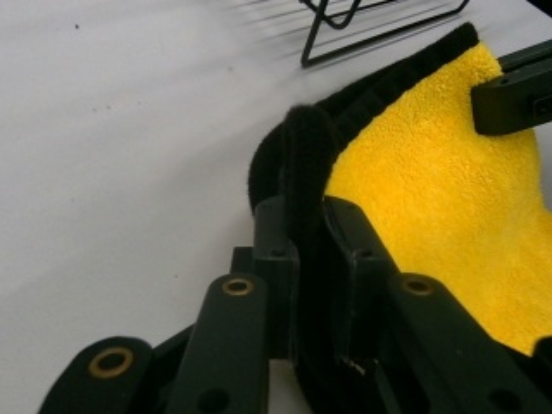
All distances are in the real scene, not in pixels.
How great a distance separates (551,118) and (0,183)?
21.5cm

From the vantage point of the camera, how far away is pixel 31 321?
0.12 m

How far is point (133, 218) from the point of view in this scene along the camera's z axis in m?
0.15

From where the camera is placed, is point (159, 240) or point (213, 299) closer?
point (213, 299)

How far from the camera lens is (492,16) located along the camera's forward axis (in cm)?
34.7

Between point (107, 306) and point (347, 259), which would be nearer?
point (347, 259)

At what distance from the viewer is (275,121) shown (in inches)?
7.99

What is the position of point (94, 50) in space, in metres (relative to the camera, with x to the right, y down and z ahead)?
(-0.098, -0.084, 0.197)

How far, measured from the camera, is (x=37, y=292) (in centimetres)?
12.9

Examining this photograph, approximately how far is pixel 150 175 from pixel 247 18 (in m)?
0.14

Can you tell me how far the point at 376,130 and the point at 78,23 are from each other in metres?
0.18

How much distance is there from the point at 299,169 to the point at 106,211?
0.11 m

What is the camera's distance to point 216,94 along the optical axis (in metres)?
0.20

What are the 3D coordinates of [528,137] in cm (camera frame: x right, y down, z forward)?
(11.0, -3.0, 16.4)

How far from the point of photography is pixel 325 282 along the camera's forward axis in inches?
3.30

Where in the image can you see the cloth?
[456,214]

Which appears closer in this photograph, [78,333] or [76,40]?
[78,333]

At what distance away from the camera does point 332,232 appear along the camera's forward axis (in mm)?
80
